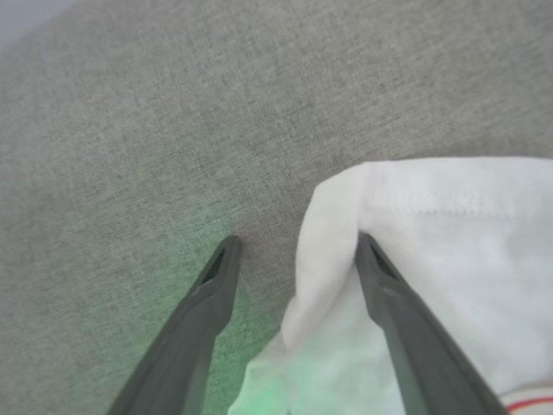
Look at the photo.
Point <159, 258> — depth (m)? I'd say 0.126 m.
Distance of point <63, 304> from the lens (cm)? It's about 13.5 cm away.
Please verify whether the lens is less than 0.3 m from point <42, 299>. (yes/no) Yes
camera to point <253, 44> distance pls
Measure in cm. Maybe 11.3 cm.
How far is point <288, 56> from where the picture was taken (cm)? Looks like 11.1 cm.
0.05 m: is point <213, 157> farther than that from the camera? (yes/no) Yes
